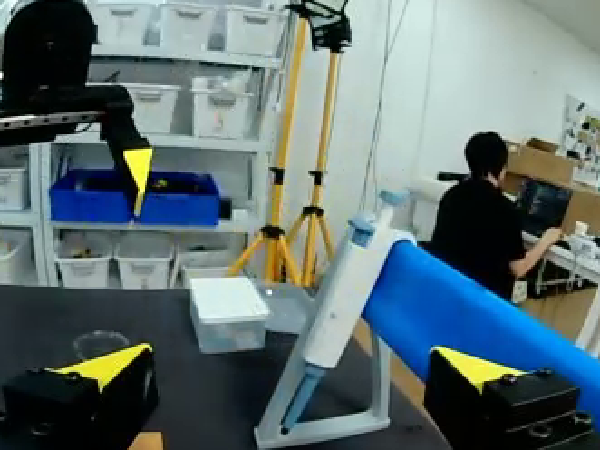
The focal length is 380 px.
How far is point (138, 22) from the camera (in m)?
1.567
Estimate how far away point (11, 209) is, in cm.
160.1
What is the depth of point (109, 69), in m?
1.852
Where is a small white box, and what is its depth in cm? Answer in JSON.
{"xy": [227, 309], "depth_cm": 54.9}
